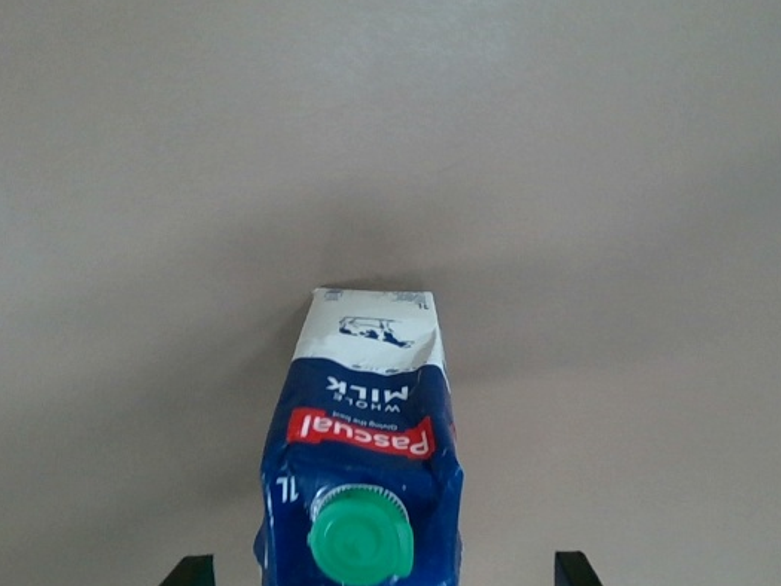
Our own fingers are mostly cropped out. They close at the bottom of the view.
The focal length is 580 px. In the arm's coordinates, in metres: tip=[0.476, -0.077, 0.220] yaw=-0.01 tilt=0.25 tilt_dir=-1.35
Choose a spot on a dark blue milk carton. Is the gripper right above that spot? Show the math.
Dark blue milk carton: at (357, 548)
Going straight down, the gripper lands at: (384, 503)
Gap right in the picture ≈ -0.009 m
Gap up in the picture ≈ -0.013 m
Picture right, in the arm's axes = (cos(yaw), sin(yaw)) = (cos(-0.01), sin(-0.01)) = (1.000, -0.010)
Picture up, in the arm's axes = (-sin(yaw), cos(yaw)) = (0.010, 1.000)
Move = gap right · picture right + gap up · picture up = -0.009 · (1.000, -0.010) + (-0.013) · (0.010, 1.000) = (-0.009, -0.013) m
Target = tip + move = (0.476, -0.077) + (-0.009, -0.013) = (0.467, -0.090) m
Length of the move = √((-0.009)² + (-0.013)²) = 0.016 m
Lined up (within 0.02 m)? 0.016 < 0.02, so yes
